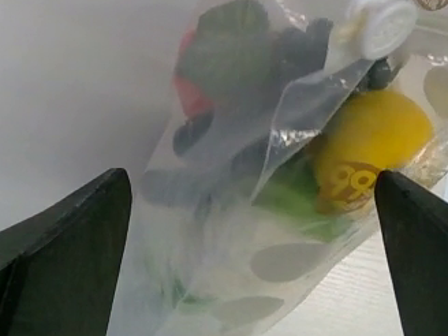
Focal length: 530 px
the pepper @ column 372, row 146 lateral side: right
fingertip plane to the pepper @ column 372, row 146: 0.6 centimeters
